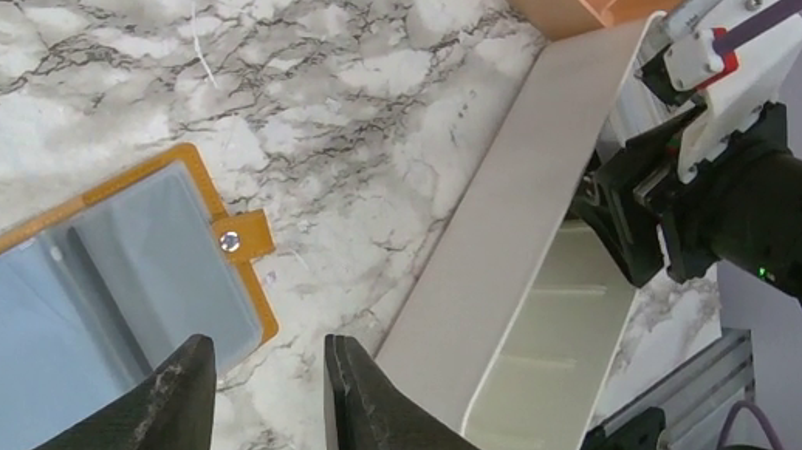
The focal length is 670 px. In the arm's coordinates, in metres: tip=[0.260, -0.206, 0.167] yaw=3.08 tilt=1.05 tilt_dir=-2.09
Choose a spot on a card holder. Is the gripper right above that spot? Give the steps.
Card holder: pixel (31, 330)
Where the gripper would land: (55, 318)
Gap right in the image ≈ -0.009 m
Gap up in the image ≈ -0.004 m
Image right, in the arm's axes = (cos(yaw), sin(yaw)) = (cos(3.08), sin(3.08)) = (-0.998, 0.062)
Image up, in the arm's axes = (-sin(yaw), cos(yaw)) = (-0.062, -0.998)
Move = gap right · image right + gap up · image up = -0.009 · (-0.998, 0.062) + (-0.004) · (-0.062, -0.998) = (0.009, 0.003) m
Target = tip + move = (0.260, -0.206) + (0.009, 0.003) = (0.269, -0.203) m
Distance to move = √(0.009² + 0.003²) = 0.009 m
Lined up (within 0.02 m)? 0.009 < 0.02, so yes
